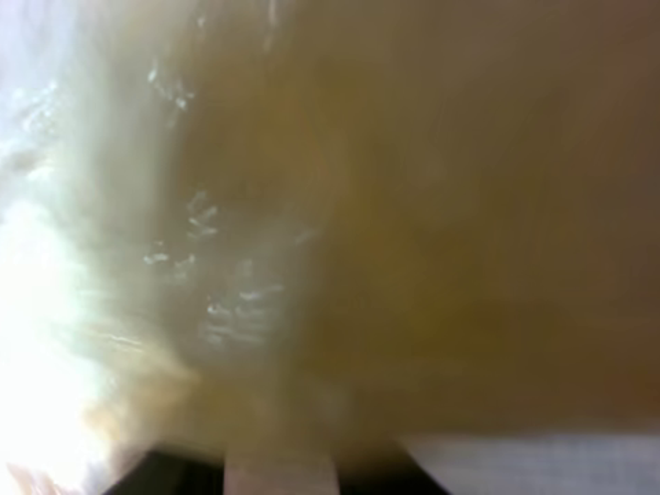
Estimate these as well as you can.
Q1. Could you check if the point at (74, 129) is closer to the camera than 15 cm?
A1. Yes.

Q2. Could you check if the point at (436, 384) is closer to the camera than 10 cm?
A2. Yes.

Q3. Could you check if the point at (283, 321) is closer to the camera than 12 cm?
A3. Yes.

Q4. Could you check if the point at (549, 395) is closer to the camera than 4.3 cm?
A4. No.

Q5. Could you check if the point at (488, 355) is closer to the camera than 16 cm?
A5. Yes.

